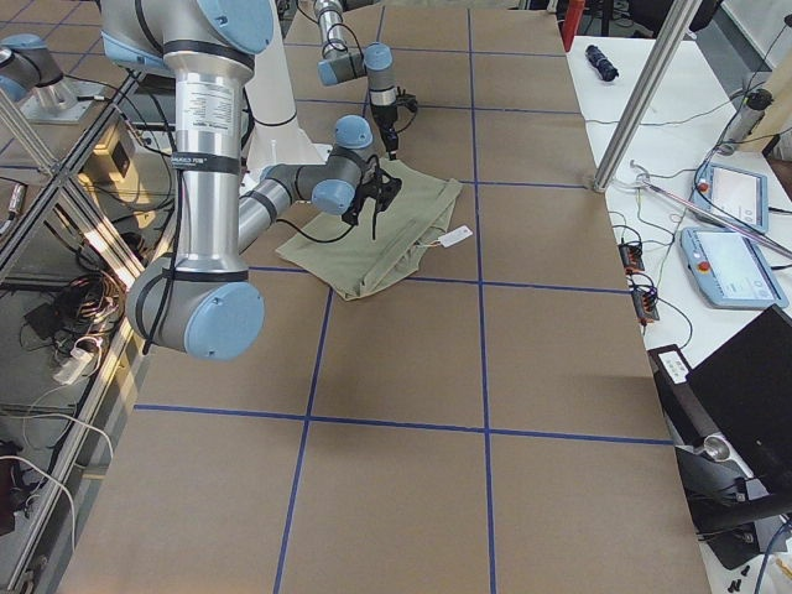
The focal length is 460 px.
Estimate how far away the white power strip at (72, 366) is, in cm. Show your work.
Endpoints: (59, 381), (84, 350)
Physical size ≈ 15.8 cm
Apparent size = √((84 - 59)² + (381 - 350)²) = 40 px
Depth = focal length × physical size / apparent size = 460 × 15.8 / 40 = 181.7 cm
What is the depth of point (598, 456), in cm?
97.5
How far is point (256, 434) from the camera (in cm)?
99.9
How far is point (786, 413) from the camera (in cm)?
80.3
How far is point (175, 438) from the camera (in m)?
0.993
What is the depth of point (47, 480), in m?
1.620
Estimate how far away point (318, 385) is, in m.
1.063
